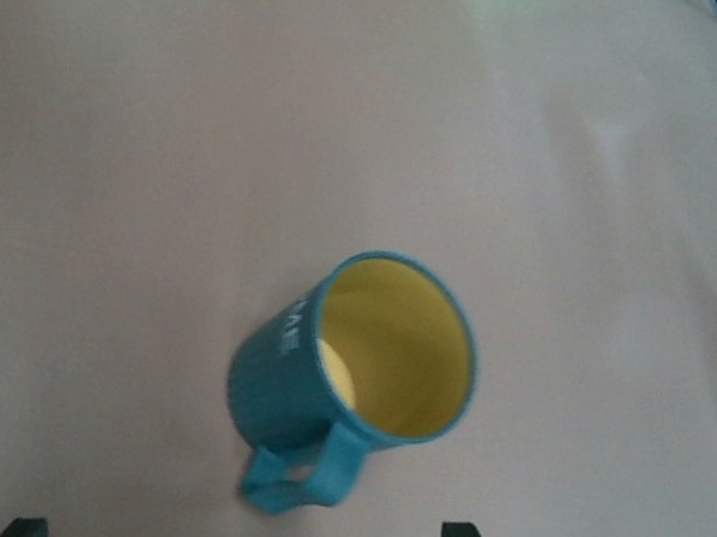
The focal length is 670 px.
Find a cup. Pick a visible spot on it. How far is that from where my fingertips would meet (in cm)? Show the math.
Where the fingertips would meet: pixel (246, 534), depth ≈ 16.4 cm
Cup: pixel (397, 363), depth ≈ 29.1 cm
Forward = object depth - fingertip depth = 29.1 - 16.4 = 12.7 cm
Right of the fingertips ≈ 5.8 cm
Down from the fingertips ≈ -2.8 cm
Distance = sqrt(forward^2 + right^2 + down^2) = sqrt(12.7^2 + 5.8^2 + (-2.8)^2) = 14.2 cm
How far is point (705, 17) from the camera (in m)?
0.726
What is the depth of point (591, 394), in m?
0.403
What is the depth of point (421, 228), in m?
0.382
